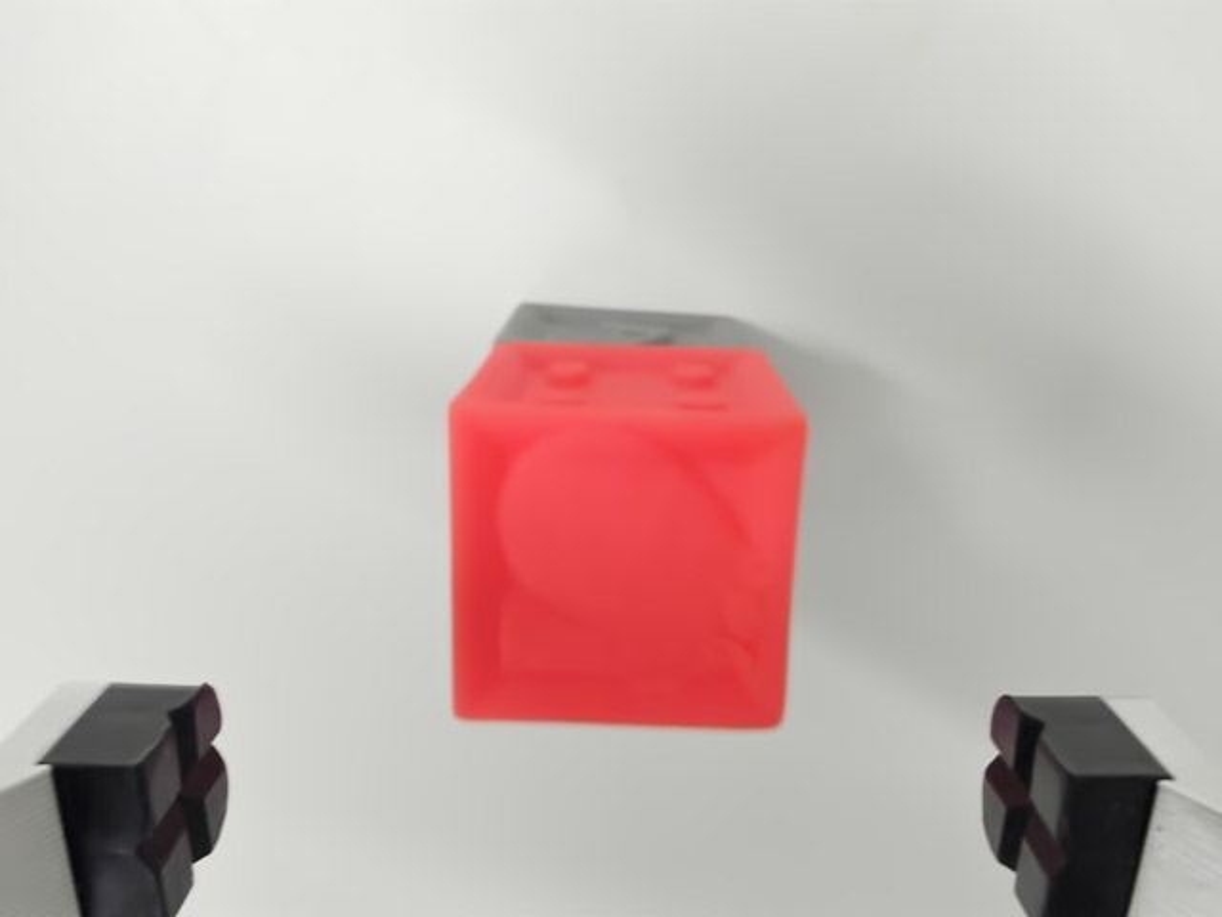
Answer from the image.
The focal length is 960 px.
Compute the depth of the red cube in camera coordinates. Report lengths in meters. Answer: 0.149 metres
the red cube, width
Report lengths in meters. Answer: 0.054 metres
